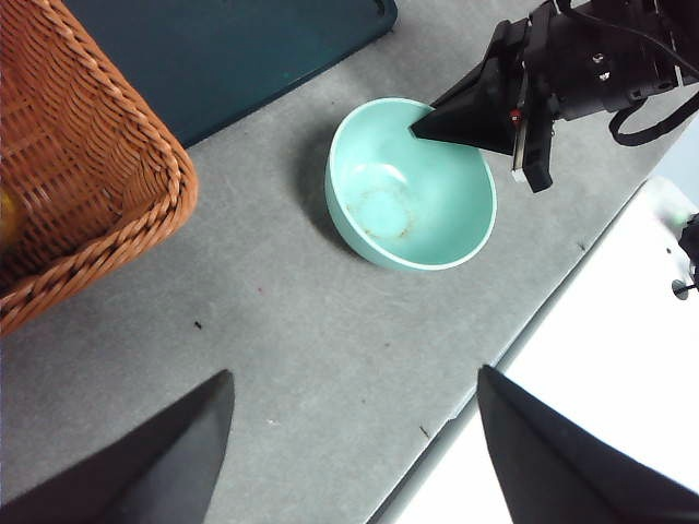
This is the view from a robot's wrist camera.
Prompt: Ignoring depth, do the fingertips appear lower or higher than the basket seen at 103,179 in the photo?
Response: In the photo, the fingertips appear lower than the basket seen at 103,179.

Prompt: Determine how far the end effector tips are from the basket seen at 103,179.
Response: Looks like 9.3 inches.

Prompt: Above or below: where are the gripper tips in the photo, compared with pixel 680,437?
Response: The gripper tips appear above pixel 680,437 in the photo.

